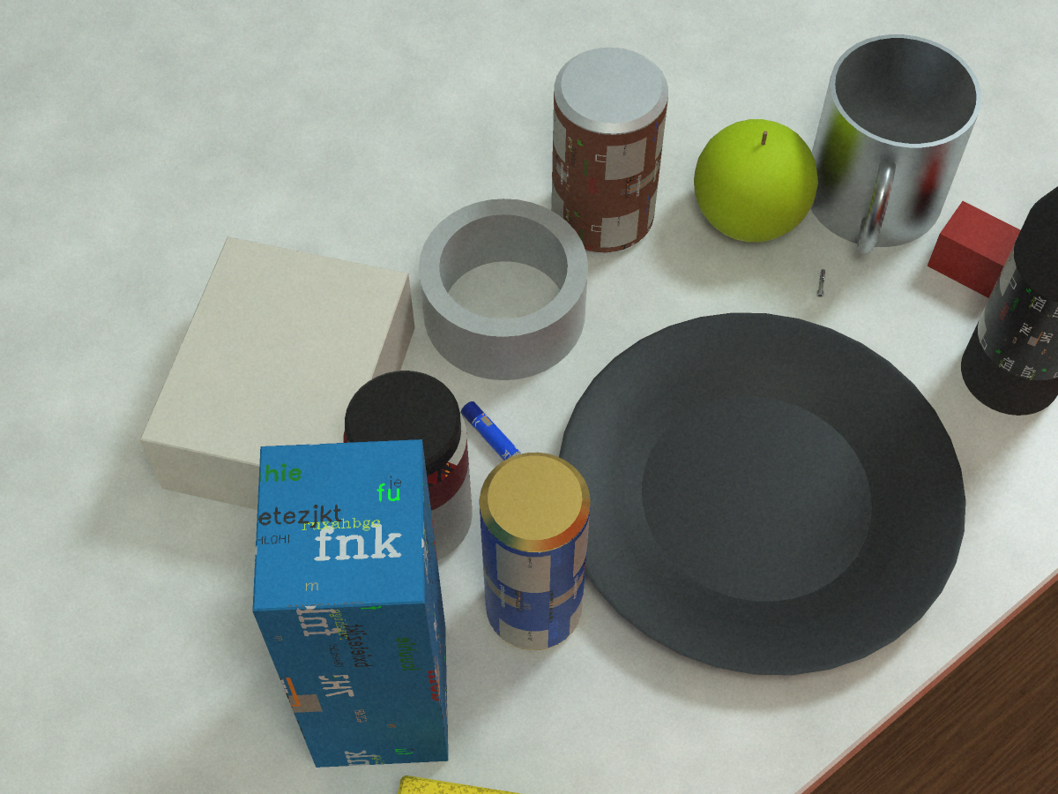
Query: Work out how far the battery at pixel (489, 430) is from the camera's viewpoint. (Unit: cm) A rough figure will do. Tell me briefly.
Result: 87 centimetres, roughly.
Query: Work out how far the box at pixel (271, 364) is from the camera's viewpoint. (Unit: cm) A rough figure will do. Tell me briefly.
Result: 84 centimetres, roughly.
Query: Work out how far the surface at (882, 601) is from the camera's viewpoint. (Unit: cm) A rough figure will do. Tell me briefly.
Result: 81 centimetres, roughly.
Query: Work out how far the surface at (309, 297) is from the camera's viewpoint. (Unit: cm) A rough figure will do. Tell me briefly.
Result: 86 centimetres, roughly.
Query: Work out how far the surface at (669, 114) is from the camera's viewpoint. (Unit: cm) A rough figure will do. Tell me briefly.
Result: 101 centimetres, roughly.
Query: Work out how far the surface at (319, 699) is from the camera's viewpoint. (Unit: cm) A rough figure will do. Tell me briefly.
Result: 69 centimetres, roughly.
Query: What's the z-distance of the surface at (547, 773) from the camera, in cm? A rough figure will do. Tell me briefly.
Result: Estimated at 78 centimetres.
